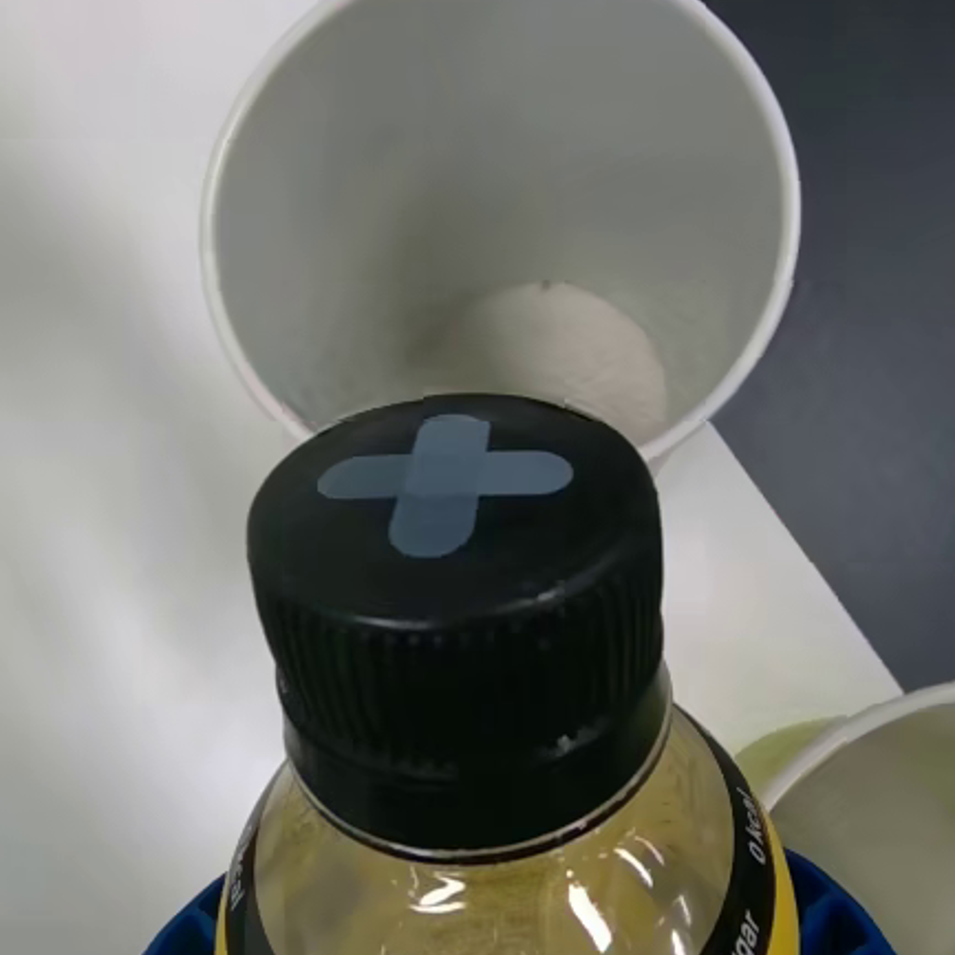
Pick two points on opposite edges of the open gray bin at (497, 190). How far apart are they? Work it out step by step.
Physical size ≈ 20.6 cm
Opposite edges: (208, 173), (798, 218)
Apparent size = sqrt((798 - 208)^2 + (218 - 173)^2) = 592 px
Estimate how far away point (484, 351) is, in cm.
52.4
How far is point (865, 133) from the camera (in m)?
1.267
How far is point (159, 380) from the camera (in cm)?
55.3
